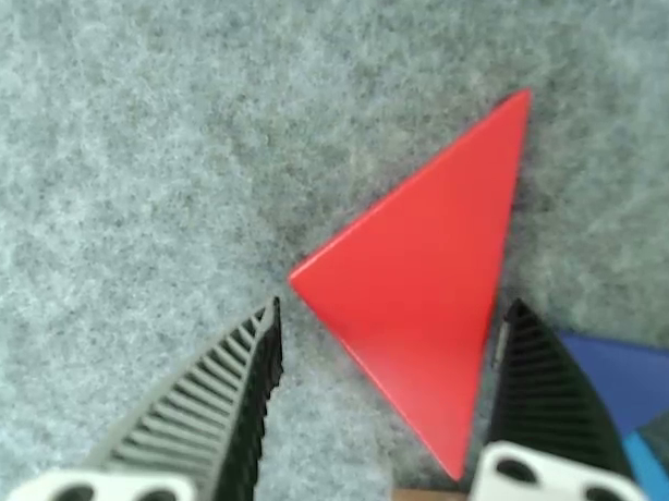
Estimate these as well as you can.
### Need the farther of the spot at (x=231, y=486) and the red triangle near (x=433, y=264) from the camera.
the red triangle near (x=433, y=264)

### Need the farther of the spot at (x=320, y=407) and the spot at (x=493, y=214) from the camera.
the spot at (x=320, y=407)

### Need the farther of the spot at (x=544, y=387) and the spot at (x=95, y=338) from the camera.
the spot at (x=95, y=338)

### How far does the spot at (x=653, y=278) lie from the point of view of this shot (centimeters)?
approx. 11.8 centimetres

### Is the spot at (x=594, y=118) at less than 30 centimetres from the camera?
yep

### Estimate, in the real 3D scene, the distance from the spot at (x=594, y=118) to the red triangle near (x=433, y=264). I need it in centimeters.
approx. 4.9 centimetres

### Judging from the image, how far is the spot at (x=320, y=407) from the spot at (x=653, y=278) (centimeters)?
approx. 8.8 centimetres

